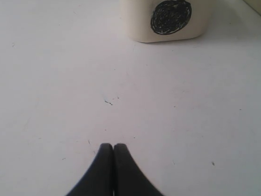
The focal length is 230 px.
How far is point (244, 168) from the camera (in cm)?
23.9
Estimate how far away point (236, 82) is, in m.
0.34
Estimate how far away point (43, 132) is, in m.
0.29
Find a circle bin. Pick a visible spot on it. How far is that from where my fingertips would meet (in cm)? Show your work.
Where the fingertips would meet: pixel (113, 160), depth ≈ 12.0 cm
Circle bin: pixel (167, 20), depth ≈ 38.2 cm
Ahead = object depth - fingertip depth = 38.2 - 12.0 = 26.2 cm
Right of the fingertips ≈ 9.3 cm
Down from the fingertips ≈ -16.1 cm
Straight-line distance = sqrt(ahead^2 + right^2 + down^2) = sqrt(26.2^2 + 9.3^2 + (-16.1)^2) = 32.1 cm
